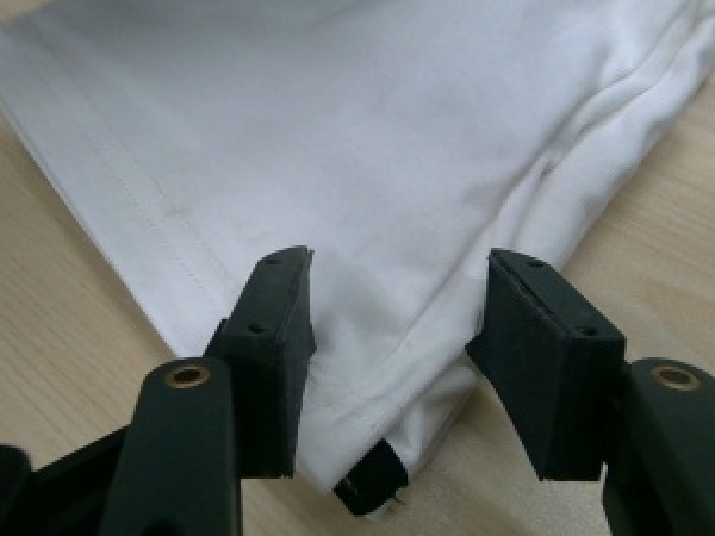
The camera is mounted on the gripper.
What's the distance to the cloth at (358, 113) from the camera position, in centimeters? 14.9
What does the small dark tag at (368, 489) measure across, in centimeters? 1.3
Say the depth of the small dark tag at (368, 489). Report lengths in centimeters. 9.1
